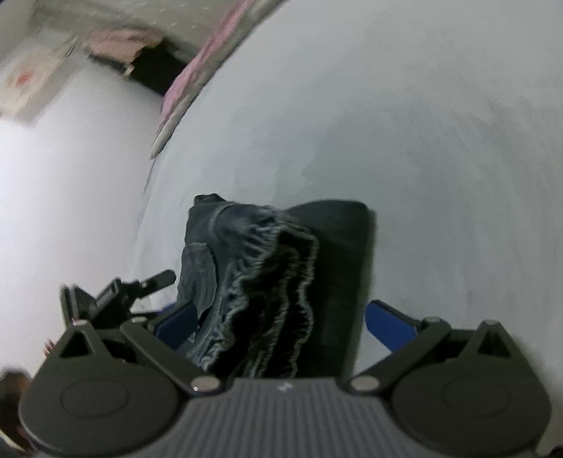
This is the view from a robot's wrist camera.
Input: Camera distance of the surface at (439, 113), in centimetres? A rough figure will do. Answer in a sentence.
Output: In camera coordinates, the surface at (439, 113) has a depth of 18cm.
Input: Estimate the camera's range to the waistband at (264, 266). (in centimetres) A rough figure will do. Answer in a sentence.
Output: The z-distance from the camera to the waistband at (264, 266) is 17cm.
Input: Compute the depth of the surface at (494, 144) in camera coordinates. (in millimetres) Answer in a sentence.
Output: The distance between the lens and the surface at (494, 144) is 137mm.
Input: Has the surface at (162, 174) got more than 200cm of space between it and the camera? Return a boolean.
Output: False
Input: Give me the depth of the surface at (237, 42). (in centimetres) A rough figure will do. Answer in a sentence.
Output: The range from the camera to the surface at (237, 42) is 85cm.
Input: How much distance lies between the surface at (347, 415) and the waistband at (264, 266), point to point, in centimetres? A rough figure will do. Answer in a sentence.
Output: A straight line from the surface at (347, 415) to the waistband at (264, 266) would be 13cm long.
